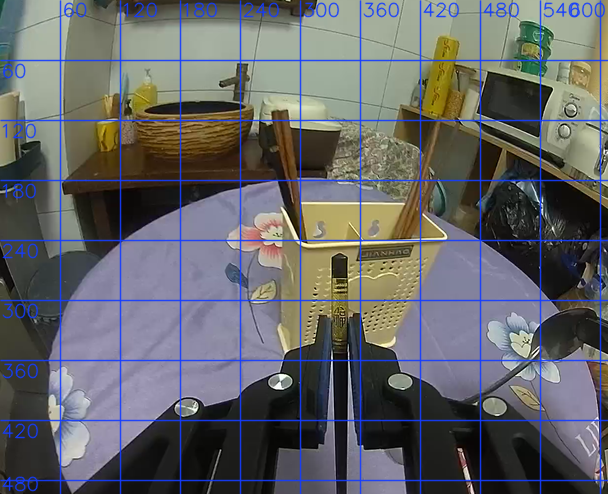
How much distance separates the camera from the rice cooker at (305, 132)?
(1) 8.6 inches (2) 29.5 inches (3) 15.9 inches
2
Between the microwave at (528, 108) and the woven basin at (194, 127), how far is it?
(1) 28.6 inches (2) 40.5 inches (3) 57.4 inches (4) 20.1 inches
2
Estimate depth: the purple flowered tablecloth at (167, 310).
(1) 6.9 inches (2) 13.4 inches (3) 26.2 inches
2
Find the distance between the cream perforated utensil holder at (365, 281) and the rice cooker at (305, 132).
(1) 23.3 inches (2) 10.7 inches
1
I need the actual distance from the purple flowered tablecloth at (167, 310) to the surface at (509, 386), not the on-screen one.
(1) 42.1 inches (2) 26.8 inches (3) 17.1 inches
3
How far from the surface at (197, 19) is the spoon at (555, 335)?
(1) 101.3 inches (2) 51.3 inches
2
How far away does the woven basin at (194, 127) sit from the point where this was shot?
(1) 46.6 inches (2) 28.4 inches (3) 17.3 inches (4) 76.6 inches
2
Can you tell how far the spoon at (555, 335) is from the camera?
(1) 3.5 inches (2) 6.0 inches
2
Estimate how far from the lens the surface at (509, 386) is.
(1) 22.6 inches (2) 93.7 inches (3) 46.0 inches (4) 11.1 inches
4
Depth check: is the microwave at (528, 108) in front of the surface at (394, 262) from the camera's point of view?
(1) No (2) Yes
1
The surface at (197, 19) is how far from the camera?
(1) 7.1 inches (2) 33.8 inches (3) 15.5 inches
2
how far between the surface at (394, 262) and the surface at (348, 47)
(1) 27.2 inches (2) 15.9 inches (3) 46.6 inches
3
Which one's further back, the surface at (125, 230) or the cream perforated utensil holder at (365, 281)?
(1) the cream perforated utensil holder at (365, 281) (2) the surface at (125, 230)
2
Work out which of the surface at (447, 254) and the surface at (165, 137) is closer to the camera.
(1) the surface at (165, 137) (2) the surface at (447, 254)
2
